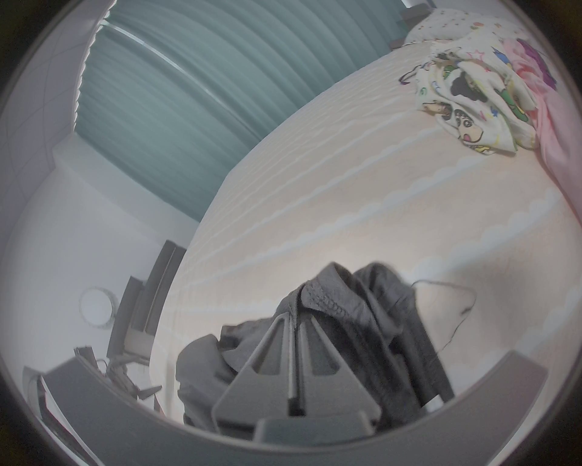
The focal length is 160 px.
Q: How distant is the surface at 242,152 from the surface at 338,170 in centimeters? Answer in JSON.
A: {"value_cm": 147.9}
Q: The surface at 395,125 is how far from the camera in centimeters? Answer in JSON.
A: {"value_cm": 18.3}
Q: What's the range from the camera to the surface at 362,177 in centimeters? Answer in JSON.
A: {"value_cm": 18.1}
